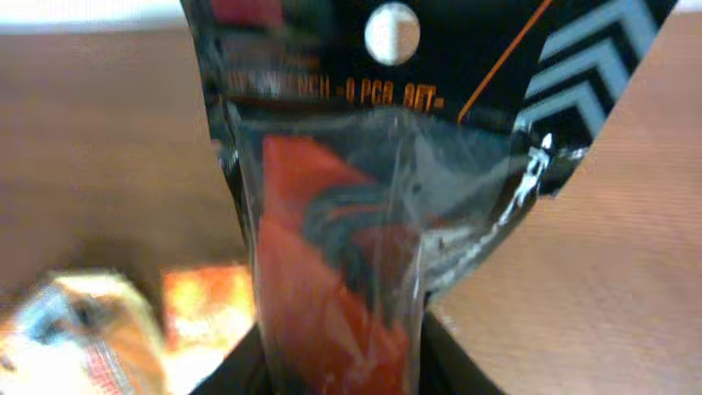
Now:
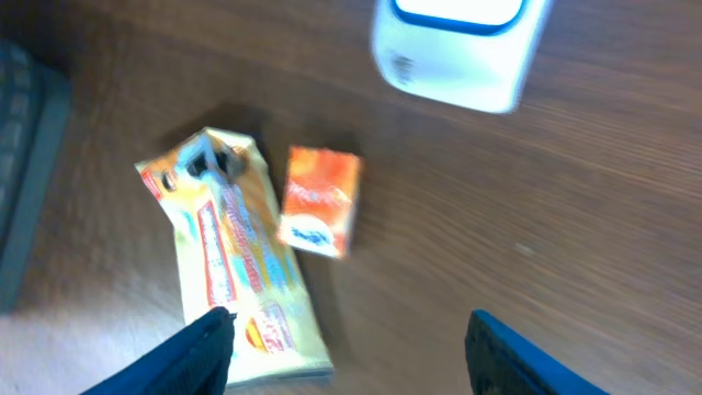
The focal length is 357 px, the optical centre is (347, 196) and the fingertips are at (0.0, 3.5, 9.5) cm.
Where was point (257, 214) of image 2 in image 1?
[137, 368]
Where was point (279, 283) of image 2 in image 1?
out of view
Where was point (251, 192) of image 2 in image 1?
[127, 343]
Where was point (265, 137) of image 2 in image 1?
[139, 269]
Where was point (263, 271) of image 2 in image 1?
out of view
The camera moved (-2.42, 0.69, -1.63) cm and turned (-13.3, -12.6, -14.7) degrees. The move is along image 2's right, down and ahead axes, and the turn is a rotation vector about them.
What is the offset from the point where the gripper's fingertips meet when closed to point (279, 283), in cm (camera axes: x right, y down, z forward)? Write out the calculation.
Same point in image 1: out of view, so can't triangulate
Depth ≈ 27.2 cm
Right of the camera = (x - centre x) · depth / focal length = (279 - 347) · 27.2 / 357 = -5.2 cm
Down from the camera = (y - centre y) · depth / focal length = (283 - 196) · 27.2 / 357 = 6.6 cm
Offset = (right, down, depth) - fingertips = (-5.2, 6.6, 27.2) - (0.0, 3.5, 9.5) = (-5.2, 3.1, 17.7) cm
If I closed now, would that point be between the fingertips? no
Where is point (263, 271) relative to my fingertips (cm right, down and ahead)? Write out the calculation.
Same point in image 1: out of view, so can't triangulate
Depth ≈ 26.9 cm
Right of the camera = (x - centre x) · depth / focal length = (263 - 347) · 26.9 / 357 = -6.3 cm
Down from the camera = (y - centre y) · depth / focal length = (271 - 196) · 26.9 / 357 = 5.7 cm
Offset = (right, down, depth) - fingertips = (-6.3, 5.7, 26.9) - (0.0, 3.5, 9.5) = (-6.3, 2.2, 17.4) cm
If I closed now, would that point be between the fingertips? no
